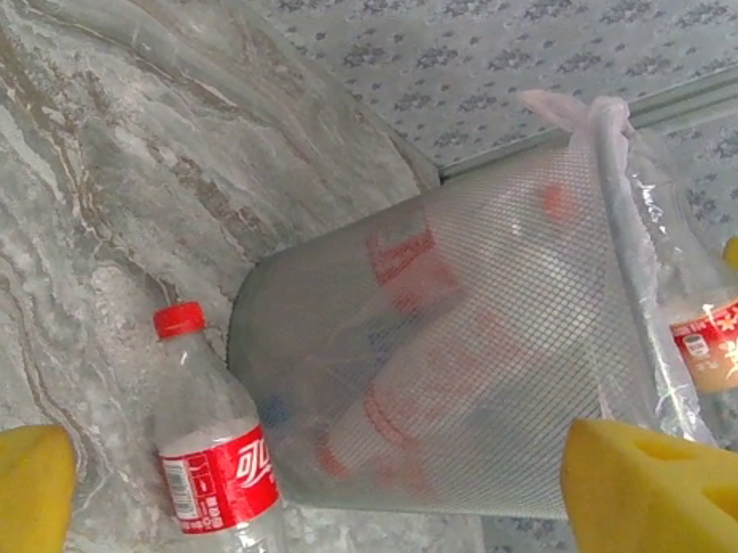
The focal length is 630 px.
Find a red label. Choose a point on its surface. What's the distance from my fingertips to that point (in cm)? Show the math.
Where the fingertips would meet: at (314, 457), depth: about 9.3 cm
Red label: at (222, 485), depth: about 34.9 cm
Ahead = object depth - fingertip depth = 34.9 - 9.3 = 25.6 cm
Right of the fingertips: about -4.8 cm
Down from the fingertips: about 11.2 cm
Straight-line distance = sqrt(ahead^2 + right^2 + down^2) = sqrt(25.6^2 + (-4.8)^2 + 11.2^2) = 28.4 cm
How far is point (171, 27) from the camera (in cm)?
50.6
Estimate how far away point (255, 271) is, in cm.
49.5
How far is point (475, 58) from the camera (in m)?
0.729
